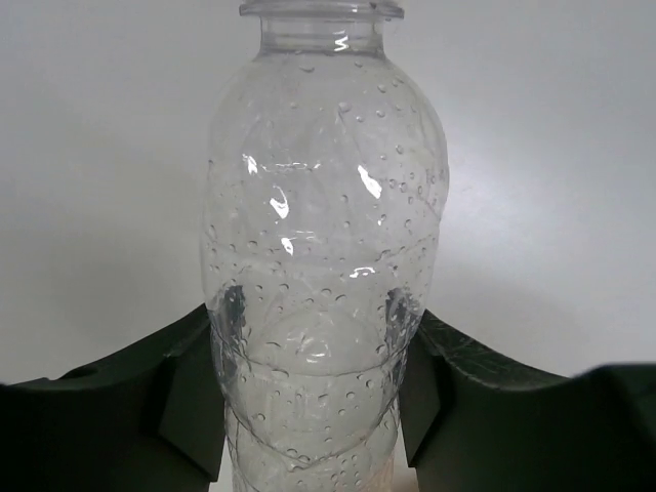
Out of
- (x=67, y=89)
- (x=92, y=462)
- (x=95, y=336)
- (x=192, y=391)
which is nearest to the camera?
(x=92, y=462)

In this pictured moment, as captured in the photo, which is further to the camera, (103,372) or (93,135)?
(93,135)

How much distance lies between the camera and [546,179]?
1.038 ft

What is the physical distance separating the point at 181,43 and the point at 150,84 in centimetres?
3.6

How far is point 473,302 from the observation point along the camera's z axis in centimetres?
32.3

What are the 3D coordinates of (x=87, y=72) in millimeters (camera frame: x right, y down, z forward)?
(-168, -124, 274)

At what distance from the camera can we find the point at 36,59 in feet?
0.885

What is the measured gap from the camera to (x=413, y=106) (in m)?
0.289

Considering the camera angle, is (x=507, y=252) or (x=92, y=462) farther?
(x=507, y=252)

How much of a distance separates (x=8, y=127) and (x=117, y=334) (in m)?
0.162

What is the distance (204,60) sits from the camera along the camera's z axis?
0.280 metres

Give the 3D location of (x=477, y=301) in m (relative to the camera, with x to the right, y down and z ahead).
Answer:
(0.118, 0.040, 0.323)

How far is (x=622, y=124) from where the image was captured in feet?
1.041

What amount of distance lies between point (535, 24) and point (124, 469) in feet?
1.203

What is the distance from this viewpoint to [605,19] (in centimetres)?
30.6

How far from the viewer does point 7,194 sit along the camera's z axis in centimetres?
27.9

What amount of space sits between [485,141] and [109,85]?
0.277 metres
